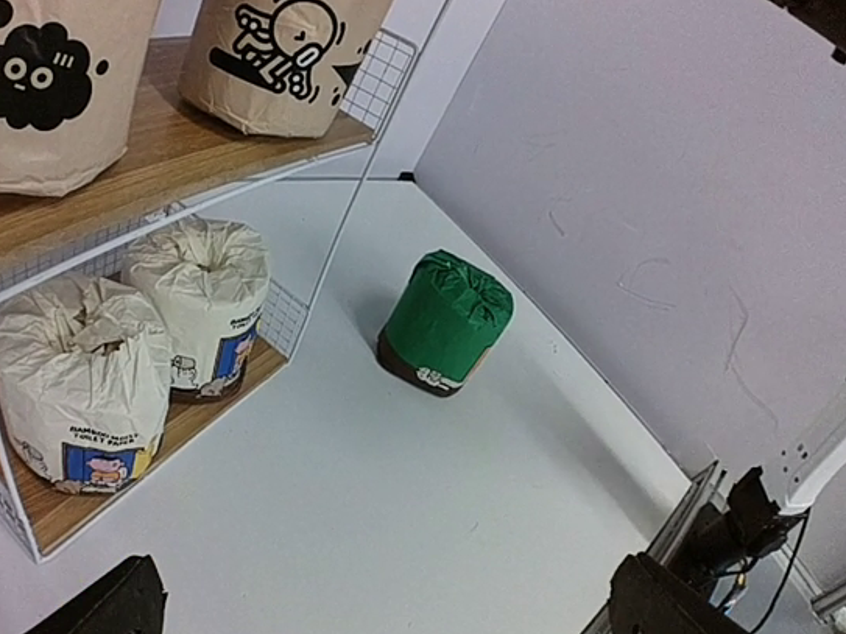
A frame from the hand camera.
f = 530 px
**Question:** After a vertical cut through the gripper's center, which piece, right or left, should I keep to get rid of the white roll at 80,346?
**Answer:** right

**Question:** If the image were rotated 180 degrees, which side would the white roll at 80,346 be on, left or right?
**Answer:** right

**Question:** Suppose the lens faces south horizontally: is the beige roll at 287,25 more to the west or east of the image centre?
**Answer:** east

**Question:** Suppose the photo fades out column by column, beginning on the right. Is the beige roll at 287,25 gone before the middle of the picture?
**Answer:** no

